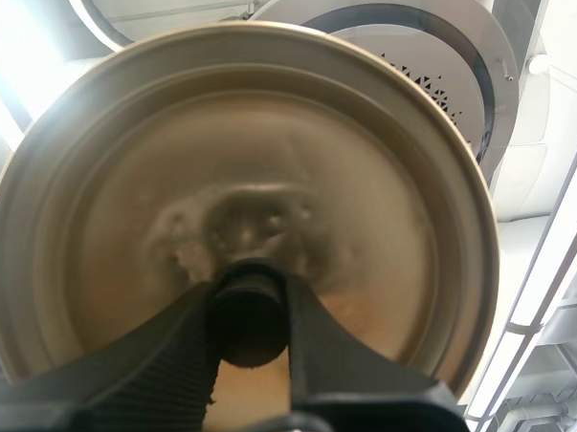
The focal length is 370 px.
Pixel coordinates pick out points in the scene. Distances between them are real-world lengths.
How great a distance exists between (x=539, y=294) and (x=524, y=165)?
0.69 metres

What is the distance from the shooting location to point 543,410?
3.10 meters

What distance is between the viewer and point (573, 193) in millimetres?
1363

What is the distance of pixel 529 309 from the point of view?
70.60 inches

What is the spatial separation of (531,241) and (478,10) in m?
1.13

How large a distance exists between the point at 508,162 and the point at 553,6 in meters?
0.75

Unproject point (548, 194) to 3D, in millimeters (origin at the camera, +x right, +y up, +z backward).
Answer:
(1484, 123, -2057)

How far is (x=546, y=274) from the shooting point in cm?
163.3

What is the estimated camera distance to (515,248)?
1.74m

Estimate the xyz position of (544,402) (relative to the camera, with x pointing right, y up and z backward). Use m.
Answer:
(2.195, -1.604, -3.114)

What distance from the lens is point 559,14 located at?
4.873ft

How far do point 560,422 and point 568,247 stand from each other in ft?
8.34

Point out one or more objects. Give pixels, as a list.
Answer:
- lid (275, 164)

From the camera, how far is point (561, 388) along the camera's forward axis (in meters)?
3.12

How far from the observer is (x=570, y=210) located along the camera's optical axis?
1409 millimetres
